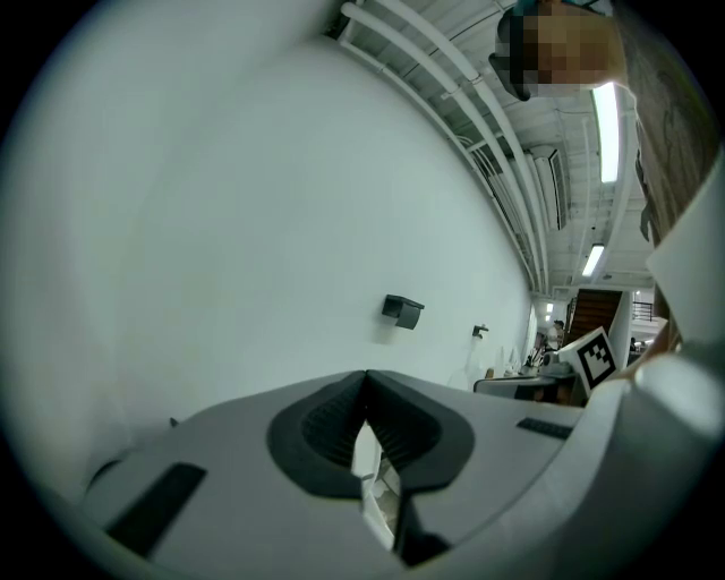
Find a dark wall box. Give the pixel, then the depth in millimetres.
(402, 310), 734mm

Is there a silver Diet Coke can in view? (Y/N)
N

Could you estimate how much farther the surface at (489, 308) is from the camera than the surface at (213, 356) in millimetres? Leave out the unit.
1153

